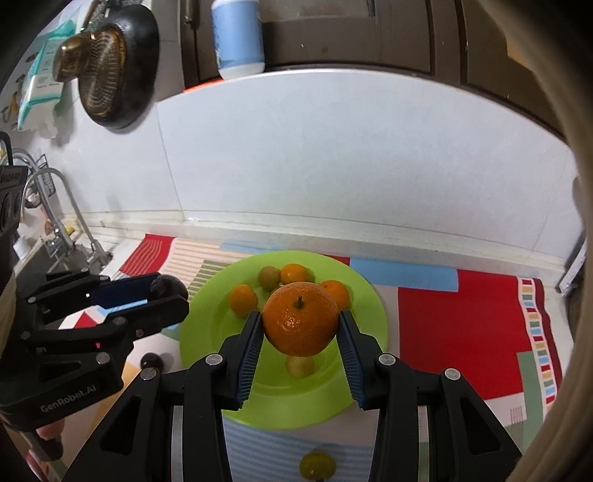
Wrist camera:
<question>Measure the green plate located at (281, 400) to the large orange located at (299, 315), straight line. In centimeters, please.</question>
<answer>11.7 cm or so.</answer>
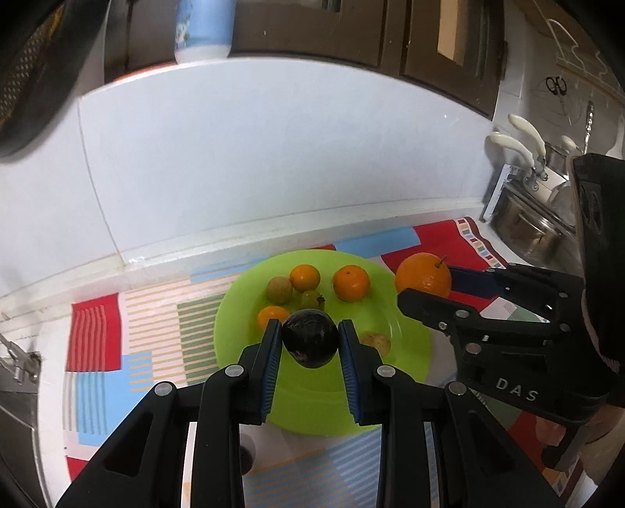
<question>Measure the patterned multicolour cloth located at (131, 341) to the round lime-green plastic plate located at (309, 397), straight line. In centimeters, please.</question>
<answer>19.6 cm or so.</answer>
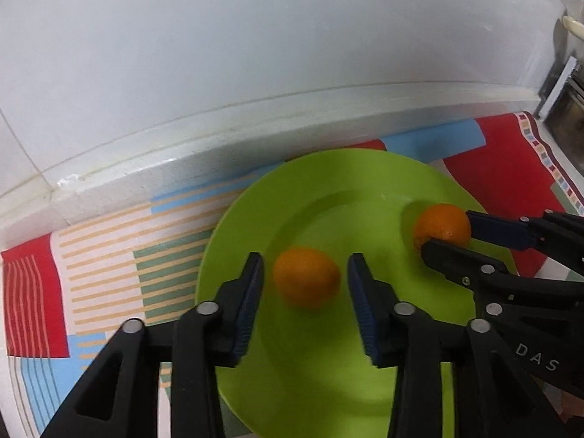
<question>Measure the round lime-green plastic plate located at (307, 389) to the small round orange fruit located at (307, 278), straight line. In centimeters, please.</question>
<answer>6.5 cm or so.</answer>
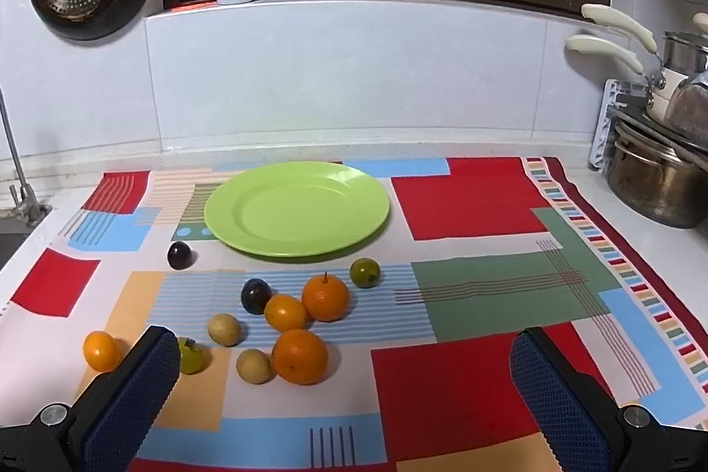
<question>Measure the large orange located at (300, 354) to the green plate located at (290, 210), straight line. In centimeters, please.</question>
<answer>24.4 cm or so.</answer>
